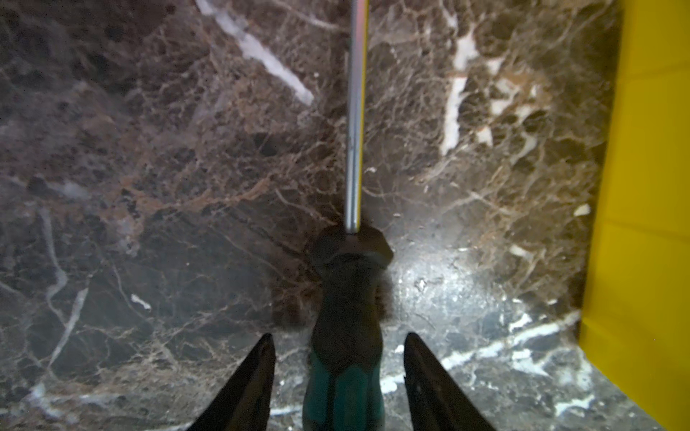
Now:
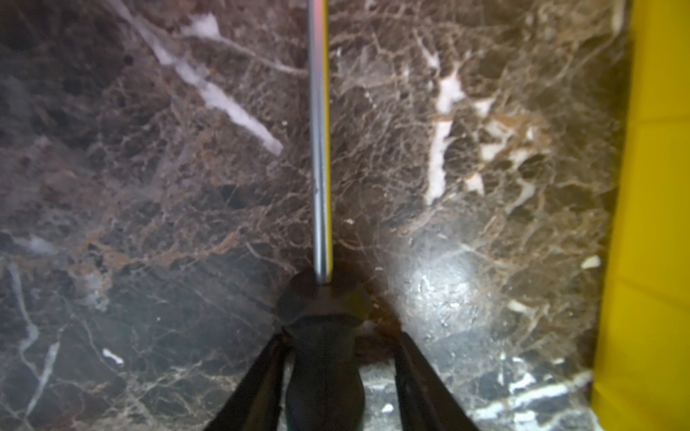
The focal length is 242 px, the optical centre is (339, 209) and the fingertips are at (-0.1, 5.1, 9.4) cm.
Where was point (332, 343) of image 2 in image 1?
[361, 282]
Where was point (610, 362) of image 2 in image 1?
[596, 298]
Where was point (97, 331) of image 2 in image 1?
[126, 276]
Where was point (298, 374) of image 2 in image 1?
[327, 312]
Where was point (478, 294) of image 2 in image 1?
[484, 239]
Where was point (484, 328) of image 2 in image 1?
[489, 271]
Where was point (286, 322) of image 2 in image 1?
[319, 263]
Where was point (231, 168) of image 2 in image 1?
[264, 116]
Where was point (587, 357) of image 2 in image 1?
[577, 298]
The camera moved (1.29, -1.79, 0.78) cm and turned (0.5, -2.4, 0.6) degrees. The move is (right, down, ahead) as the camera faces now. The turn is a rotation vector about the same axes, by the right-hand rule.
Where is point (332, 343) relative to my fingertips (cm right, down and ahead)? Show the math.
Same point in image 1: (361, 282)
Lens distortion: small
With the camera's turn undone = (361, 282) rotated by (-0.5, 2.4, -0.6) degrees = (372, 284)
Shift in y = 284 − 343 = -59 px
Pixels from centre = 284 − 209 = 75 px
Depth = (focal length × move down − pixels from centre × move ahead) ÷ shift = (242 × (-1.79) − 75 × 0.78) ÷ (-59) = (-433.18 − 58.5) ÷ (-59) = -491.68 ÷ (-59) = 8.3 cm
Right of the camera ≈ -0.2 cm
Down from the camera ≈ 4.3 cm
Offset = (right, down, depth) − fingertips = (-0.2, 4.3, 8.3) − (-0.1, 5.1, 9.4) = (-0.1, -0.8, -1.1) cm
Between the fingers? maybe
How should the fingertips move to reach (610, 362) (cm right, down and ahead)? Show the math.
Same point in image 1: (596, 298)
Lens distortion: small
With the camera's turn undone = (596, 298) rotated by (-0.5, 2.4, -0.6) degrees = (621, 302)
Shift in y = 302 − 362 = -60 px
Pixels from centre = 302 − 209 = 93 px
Depth = (focal length × move down − pixels from centre × move ahead) ÷ shift = (242 × (-1.79) − 93 × 0.78) ÷ (-60) = (-433.18 − 72.54) ÷ (-60) = -505.72 ÷ (-60) = 8.4 cm
Right of the camera ≈ 9.5 cm
Down from the camera ≈ 5.0 cm
Offset = (right, down, depth) − fingertips = (9.5, 5.0, 8.4) − (-0.1, 5.1, 9.4) = (9.6, -0.1, -1.0) cm
Between the fingers? no
